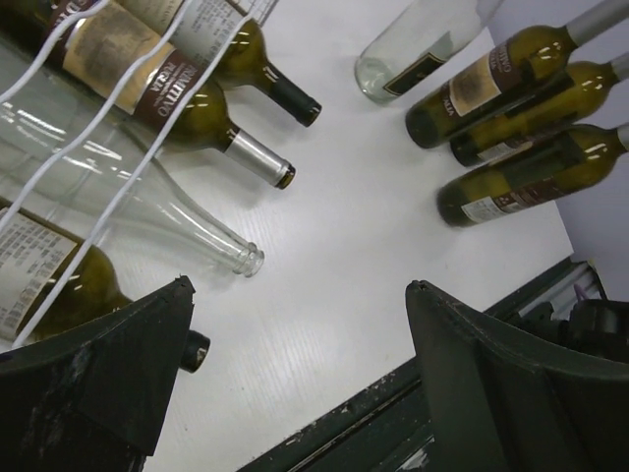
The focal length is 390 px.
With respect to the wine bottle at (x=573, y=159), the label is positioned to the left in the frame.
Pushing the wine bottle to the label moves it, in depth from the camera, closer
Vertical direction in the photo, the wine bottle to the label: down.
